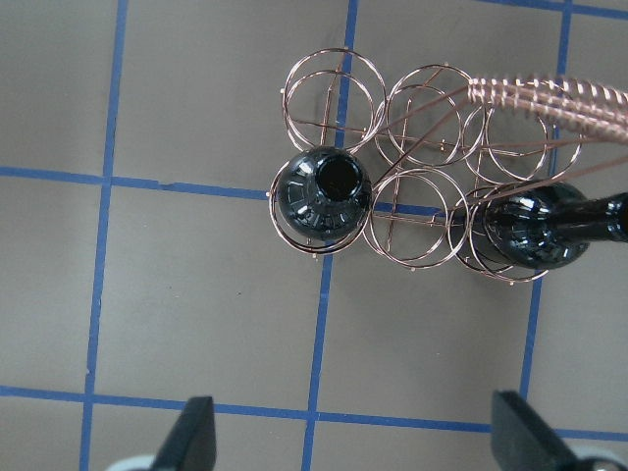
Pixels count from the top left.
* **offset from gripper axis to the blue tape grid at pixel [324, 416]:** left: 0.004 metres and down: 0.175 metres
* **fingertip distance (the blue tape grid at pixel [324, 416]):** 0.375 metres
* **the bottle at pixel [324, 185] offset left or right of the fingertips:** left: 0.008 metres
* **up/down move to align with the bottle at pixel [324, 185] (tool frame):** up: 0.077 metres
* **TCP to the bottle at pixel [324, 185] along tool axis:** 0.089 metres
